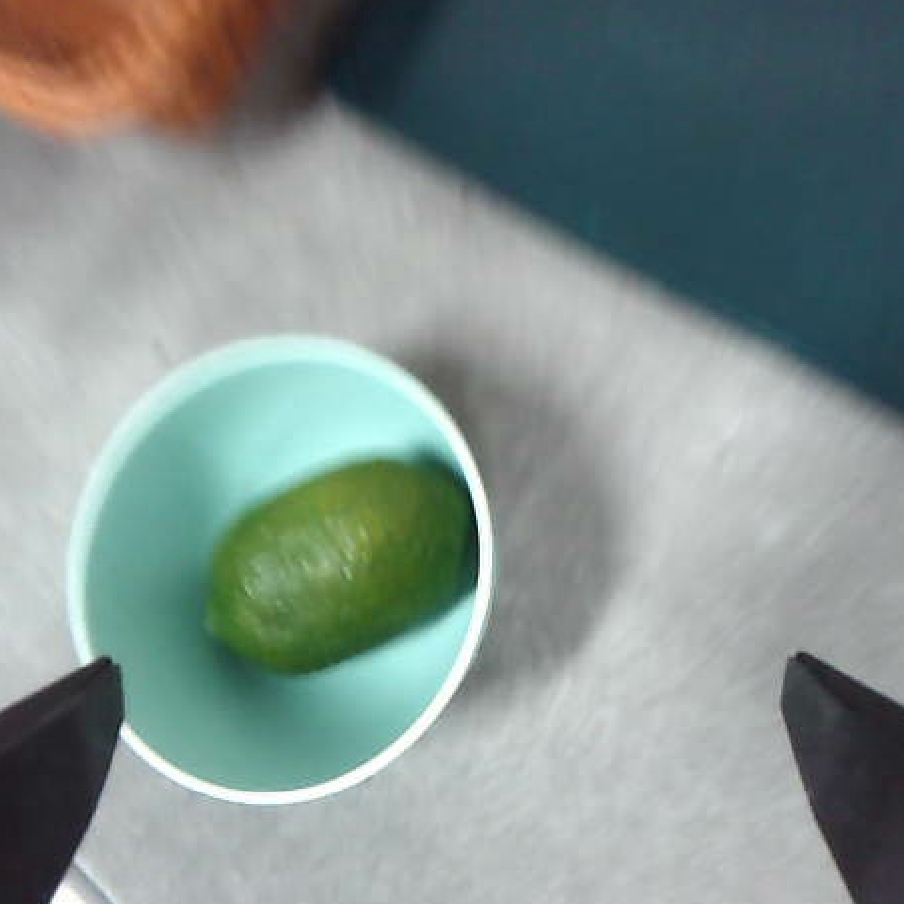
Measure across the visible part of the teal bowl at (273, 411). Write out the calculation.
Real span ≈ 12.2 cm
Edge pixels: (280, 337), (280, 803)
Apparent span = 803 − 337 = 466 px
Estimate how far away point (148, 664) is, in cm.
25.7
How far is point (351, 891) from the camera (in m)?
0.268
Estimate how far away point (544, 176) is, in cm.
29.3
